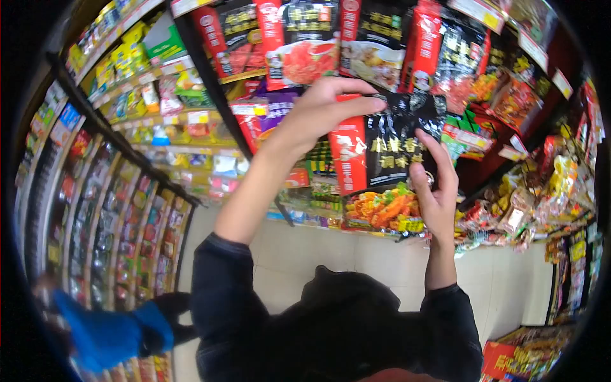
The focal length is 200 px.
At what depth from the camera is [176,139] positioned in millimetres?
680

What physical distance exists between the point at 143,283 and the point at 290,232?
1321 millimetres

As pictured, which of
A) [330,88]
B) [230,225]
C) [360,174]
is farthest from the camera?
[230,225]

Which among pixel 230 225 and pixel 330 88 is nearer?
pixel 330 88

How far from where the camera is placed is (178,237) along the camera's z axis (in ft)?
4.770

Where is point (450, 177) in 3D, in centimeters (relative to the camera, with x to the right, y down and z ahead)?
(17.6, -1.2, 20.2)

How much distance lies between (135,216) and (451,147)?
1.773 meters

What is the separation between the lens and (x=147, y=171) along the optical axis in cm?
113.8

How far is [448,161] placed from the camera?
0.196 metres

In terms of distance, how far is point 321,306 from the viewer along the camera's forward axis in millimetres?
381

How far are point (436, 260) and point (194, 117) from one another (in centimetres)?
73.9

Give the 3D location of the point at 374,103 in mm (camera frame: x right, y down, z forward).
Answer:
(72, -95, 200)

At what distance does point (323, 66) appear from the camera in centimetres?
34.3

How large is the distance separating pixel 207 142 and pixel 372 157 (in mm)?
660

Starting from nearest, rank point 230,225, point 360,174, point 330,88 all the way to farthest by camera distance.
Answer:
point 330,88 → point 360,174 → point 230,225

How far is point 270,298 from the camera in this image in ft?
3.370

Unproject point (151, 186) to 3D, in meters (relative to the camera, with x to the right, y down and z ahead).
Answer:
(-1.251, -0.005, 1.142)

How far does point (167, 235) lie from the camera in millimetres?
1348

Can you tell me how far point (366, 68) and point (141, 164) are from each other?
1.582m

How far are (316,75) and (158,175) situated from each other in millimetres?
1483

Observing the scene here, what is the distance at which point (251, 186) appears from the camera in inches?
10.25

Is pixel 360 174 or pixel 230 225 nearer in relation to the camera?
pixel 360 174

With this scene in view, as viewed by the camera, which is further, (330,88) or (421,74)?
(421,74)
